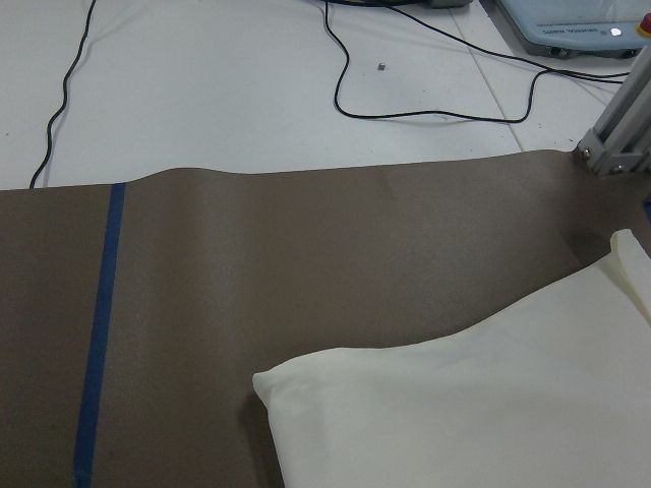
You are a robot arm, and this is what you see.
Operator: Depth-wise, how much farther is the point at x=81, y=39 than the point at x=594, y=405?
Robot: I'd say 34.9 centimeters.
Operator: How far is the point at x=63, y=210 located from the point at x=224, y=22?
Robot: That's roughly 44.4 centimeters.
Operator: If I'm looking through this camera, how far away is the point at x=63, y=210?
Robot: Its depth is about 33.5 centimeters.
Operator: Determine whether the point at x=224, y=22 or the point at x=270, y=148 is closer to the camera.
Robot: The point at x=270, y=148 is closer to the camera.
Operator: How far is the point at x=78, y=206 located from the point at x=81, y=39?
Robot: 40.7 centimeters or so.
Operator: Say the depth of the point at x=78, y=206.
Robot: Roughly 33.8 centimeters.
Operator: Depth estimate for the point at x=547, y=44, please.
Robot: 64.5 centimeters.
Operator: How far from the point at x=594, y=405 is the point at x=270, y=148?
Robot: My estimate is 39.5 centimeters.
